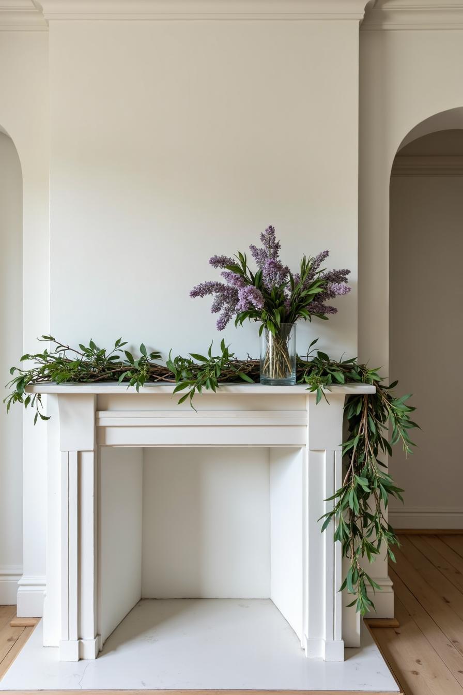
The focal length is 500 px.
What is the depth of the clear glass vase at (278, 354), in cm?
180.8
